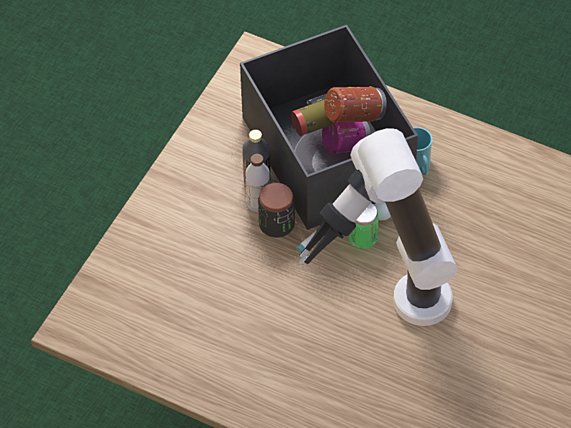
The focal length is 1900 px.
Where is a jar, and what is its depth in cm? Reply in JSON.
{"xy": [276, 210], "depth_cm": 465.4}
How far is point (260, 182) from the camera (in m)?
4.698
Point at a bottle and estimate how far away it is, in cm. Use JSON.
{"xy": [255, 180], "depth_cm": 469.2}
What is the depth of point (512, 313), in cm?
460.9
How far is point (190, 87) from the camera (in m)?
6.126
